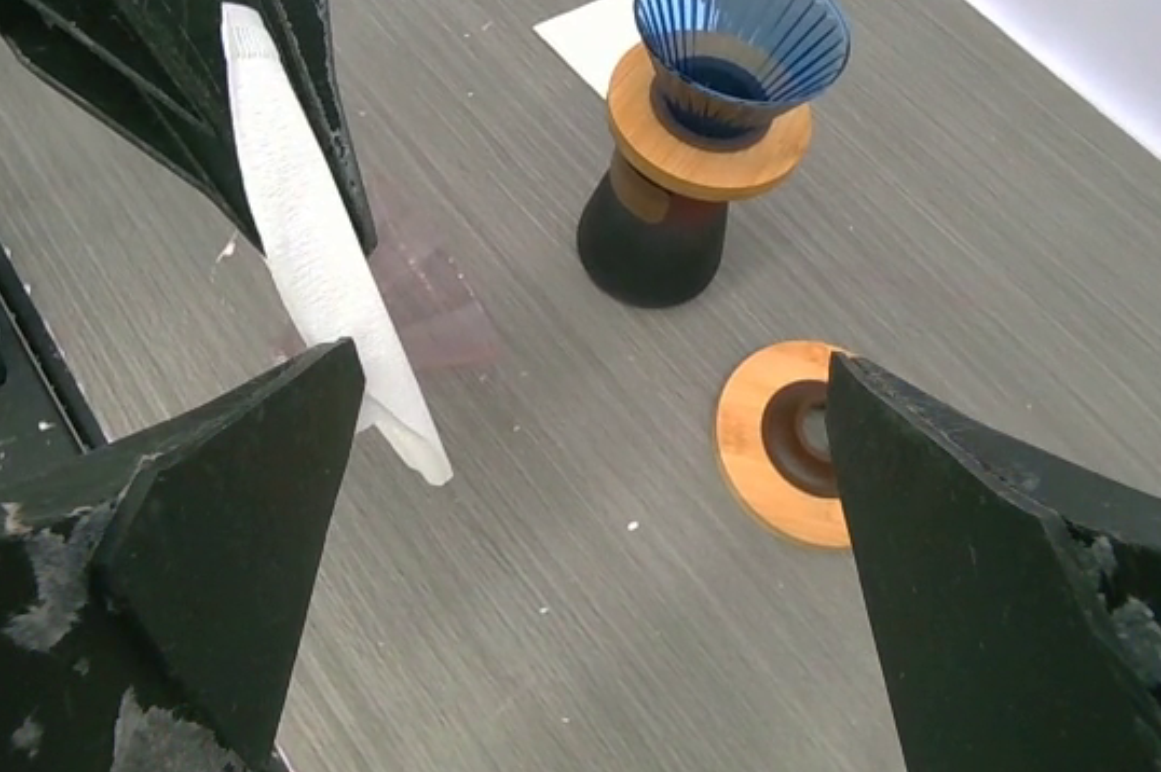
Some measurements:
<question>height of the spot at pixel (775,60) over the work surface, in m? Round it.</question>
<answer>0.16m</answer>
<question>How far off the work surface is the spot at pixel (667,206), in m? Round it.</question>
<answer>0.09m</answer>
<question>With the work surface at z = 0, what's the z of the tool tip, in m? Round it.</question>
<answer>0.30m</answer>
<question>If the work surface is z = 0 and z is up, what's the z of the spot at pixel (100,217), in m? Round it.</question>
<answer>0.00m</answer>
